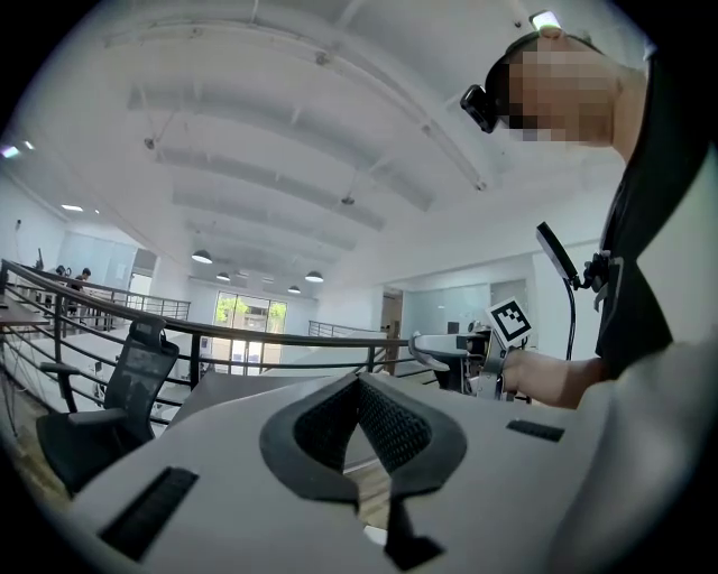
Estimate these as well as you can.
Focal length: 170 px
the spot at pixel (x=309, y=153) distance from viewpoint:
245.0 cm.
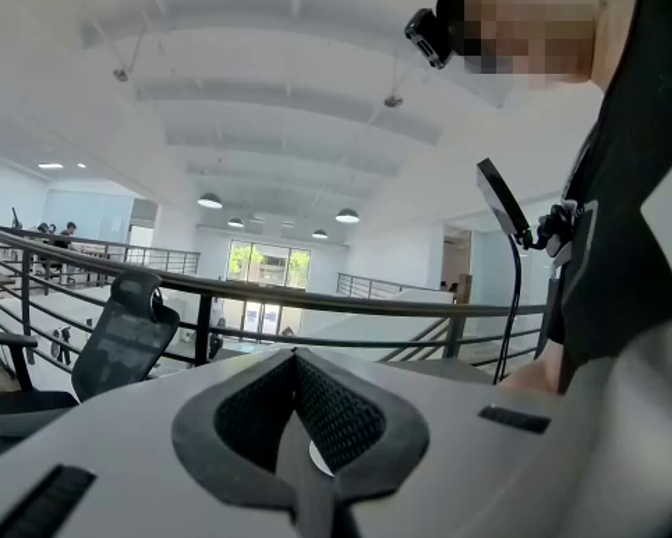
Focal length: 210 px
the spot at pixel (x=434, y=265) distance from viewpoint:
435.6 cm.
